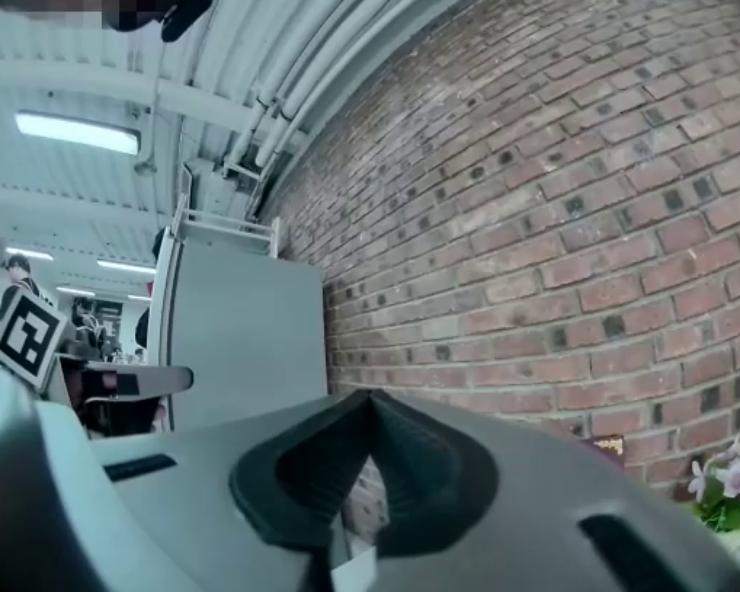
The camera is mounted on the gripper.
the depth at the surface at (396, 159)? I'd say 679 millimeters.
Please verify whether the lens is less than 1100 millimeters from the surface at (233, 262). yep
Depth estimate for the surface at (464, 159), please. I'd estimate 490 millimeters.
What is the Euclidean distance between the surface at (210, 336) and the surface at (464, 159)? Somewhere around 839 millimeters.
